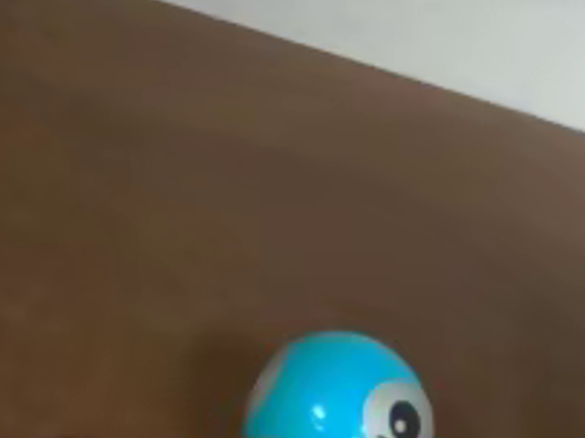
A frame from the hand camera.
Prompt: Compute the depth of the spot at pixel (353, 304) in camera coordinates. Roughly is fine.
Response: approximately 407 millimetres

Prompt: If you measured from the camera, would the spot at pixel (511, 180) or the spot at pixel (445, 390) be closer?
Response: the spot at pixel (445, 390)

Prompt: What's the distance from my viewpoint to the spot at pixel (393, 298)? Roughly is fine.
Response: approximately 418 millimetres

Prompt: Which lies at the greater depth: the spot at pixel (119, 110) or the spot at pixel (226, 329)?
Response: the spot at pixel (119, 110)

Prompt: What's the straight distance from the spot at pixel (393, 298) over to the spot at pixel (226, 329)? Roughly is fine.
Response: approximately 83 millimetres

Prompt: What's the range from the camera to the spot at pixel (21, 419)? Roughly is fine.
Response: approximately 314 millimetres

Prompt: Tell me the distance between the spot at pixel (119, 110) and the spot at pixel (353, 304). Roughly is fine.
Response: approximately 171 millimetres

Prompt: Q: distance between the spot at pixel (21, 419) and the spot at pixel (511, 180)? Roughly is fine.
Response: approximately 320 millimetres

